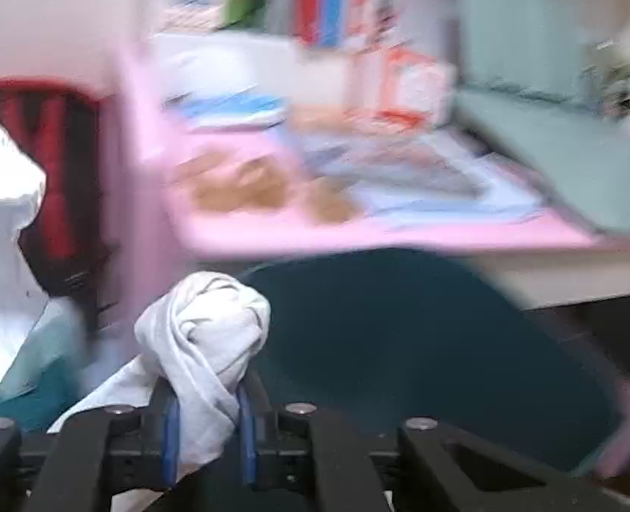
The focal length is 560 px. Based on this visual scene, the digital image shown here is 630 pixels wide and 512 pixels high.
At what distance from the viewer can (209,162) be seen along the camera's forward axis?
0.497 metres

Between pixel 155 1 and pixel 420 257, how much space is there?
0.468 meters

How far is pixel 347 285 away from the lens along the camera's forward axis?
415 millimetres

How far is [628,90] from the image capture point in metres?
1.109

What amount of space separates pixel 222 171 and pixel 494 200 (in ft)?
0.888

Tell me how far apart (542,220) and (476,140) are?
24.9 centimetres

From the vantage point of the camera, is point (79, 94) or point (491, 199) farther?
point (79, 94)

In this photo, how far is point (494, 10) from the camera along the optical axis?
875 mm

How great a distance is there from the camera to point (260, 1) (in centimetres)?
70.5

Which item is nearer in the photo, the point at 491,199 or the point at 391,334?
the point at 391,334

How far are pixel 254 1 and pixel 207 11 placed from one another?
0.078 m

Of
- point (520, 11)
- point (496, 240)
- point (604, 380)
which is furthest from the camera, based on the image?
point (520, 11)

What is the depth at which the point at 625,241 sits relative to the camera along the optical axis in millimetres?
583

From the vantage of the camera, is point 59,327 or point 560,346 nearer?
point 560,346

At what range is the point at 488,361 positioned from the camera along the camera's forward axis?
423 mm

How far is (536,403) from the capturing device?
1.264ft

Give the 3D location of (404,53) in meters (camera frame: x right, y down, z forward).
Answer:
(0.128, -0.269, 0.713)

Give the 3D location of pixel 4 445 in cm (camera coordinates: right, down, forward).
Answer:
(-4.7, 3.0, 7.3)

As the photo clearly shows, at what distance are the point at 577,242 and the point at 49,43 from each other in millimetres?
793

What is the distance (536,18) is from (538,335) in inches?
30.25

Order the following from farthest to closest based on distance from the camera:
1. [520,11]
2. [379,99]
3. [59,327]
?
[520,11] > [59,327] > [379,99]

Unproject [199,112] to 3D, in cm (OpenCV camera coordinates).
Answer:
(-12.7, -16.2, 60.5)

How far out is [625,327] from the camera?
1.239 m
